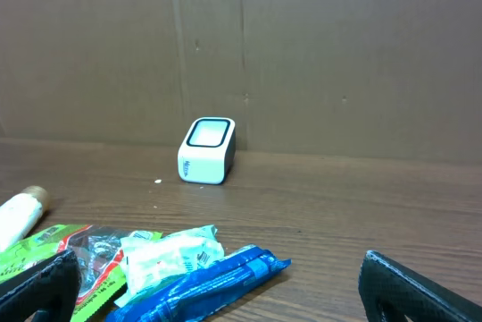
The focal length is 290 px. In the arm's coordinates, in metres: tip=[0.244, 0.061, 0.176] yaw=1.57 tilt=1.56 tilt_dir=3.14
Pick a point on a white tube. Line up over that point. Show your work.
White tube: at (3, 228)
Going straight down, the gripper lands: below the image
Gap right in the image ~ -0.305 m
Gap up in the image ~ 0.241 m
Image right, in the arm's axes = (cos(yaw), sin(yaw)) = (cos(1.57), sin(1.57)) = (0.001, 1.000)
Image up, in the arm's axes = (-sin(yaw), cos(yaw)) = (-1.000, 0.001)
Move = gap right * image right + gap up * image up = -0.305 * (0.001, 1.000) + 0.241 * (-1.000, 0.001) = (-0.241, -0.305) m
New position = tip + move = (0.244, 0.061) + (-0.241, -0.305) = (0.003, -0.244) m
Distance to move = sqrt((-0.241)**2 + (-0.305)**2) = 0.389 m
Lined up before moving (within 0.02 m)? 0.389 >= 0.02, so no
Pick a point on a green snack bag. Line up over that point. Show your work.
Green snack bag: at (94, 241)
Going straight down, the gripper lands: below the image
Gap right in the image ~ -0.163 m
Gap up in the image ~ 0.205 m
Image right, in the arm's axes = (cos(yaw), sin(yaw)) = (cos(1.57), sin(1.57)) = (0.001, 1.000)
Image up, in the arm's axes = (-sin(yaw), cos(yaw)) = (-1.000, 0.001)
Move = gap right * image right + gap up * image up = -0.163 * (0.001, 1.000) + 0.205 * (-1.000, 0.001) = (-0.205, -0.163) m
New position = tip + move = (0.244, 0.061) + (-0.205, -0.163) = (0.039, -0.102) m
Distance to move = sqrt((-0.205)**2 + (-0.163)**2) = 0.262 m
Lined up before moving (within 0.02 m)? 0.262 >= 0.02, so no
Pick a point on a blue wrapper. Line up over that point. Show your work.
Blue wrapper: at (189, 300)
Going straight down, the gripper lands: below the image
Gap right in the image ~ -0.037 m
Gap up in the image ~ 0.112 m
Image right, in the arm's axes = (cos(yaw), sin(yaw)) = (cos(1.57), sin(1.57)) = (0.001, 1.000)
Image up, in the arm's axes = (-sin(yaw), cos(yaw)) = (-1.000, 0.001)
Move = gap right * image right + gap up * image up = -0.037 * (0.001, 1.000) + 0.112 * (-1.000, 0.001) = (-0.112, -0.037) m
New position = tip + move = (0.244, 0.061) + (-0.112, -0.037) = (0.132, 0.024) m
Distance to move = sqrt((-0.112)**2 + (-0.037)**2) = 0.118 m
Lined up before moving (within 0.02 m)? 0.118 >= 0.02, so no
